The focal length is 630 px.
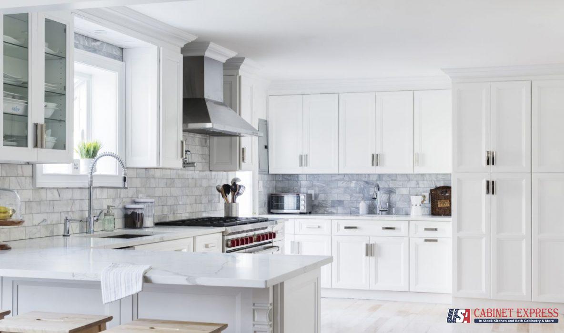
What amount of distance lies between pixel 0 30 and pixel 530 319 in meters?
4.85

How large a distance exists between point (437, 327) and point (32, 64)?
379cm

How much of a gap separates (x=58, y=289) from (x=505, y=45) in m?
3.93

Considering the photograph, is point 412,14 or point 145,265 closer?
point 145,265

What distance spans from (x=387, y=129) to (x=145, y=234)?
3.31 meters

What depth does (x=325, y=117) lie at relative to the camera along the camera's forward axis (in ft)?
22.7

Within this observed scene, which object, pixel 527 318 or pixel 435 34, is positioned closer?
pixel 435 34

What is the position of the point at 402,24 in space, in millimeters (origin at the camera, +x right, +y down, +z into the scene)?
(842, -995, 4387)

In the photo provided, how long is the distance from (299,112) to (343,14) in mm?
2867

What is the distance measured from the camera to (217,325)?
90.1 inches

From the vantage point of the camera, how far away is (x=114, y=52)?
178 inches

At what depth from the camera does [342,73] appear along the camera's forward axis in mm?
6461

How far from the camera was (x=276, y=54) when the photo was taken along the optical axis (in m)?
5.49

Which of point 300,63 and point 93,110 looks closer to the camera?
point 93,110

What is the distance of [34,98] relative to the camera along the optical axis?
3273 millimetres

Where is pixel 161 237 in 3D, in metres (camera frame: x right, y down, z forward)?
(-0.76, 0.45, 4.00)

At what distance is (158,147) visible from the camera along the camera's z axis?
4535 mm

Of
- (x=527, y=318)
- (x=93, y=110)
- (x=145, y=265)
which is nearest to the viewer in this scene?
(x=145, y=265)

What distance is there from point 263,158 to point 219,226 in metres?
2.24

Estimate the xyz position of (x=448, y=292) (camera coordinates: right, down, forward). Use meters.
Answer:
(1.65, 1.25, 6.22)

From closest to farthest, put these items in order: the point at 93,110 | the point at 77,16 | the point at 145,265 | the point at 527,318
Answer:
the point at 145,265, the point at 77,16, the point at 93,110, the point at 527,318

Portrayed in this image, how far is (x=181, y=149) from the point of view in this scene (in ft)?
15.8

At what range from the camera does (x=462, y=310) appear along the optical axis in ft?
19.6
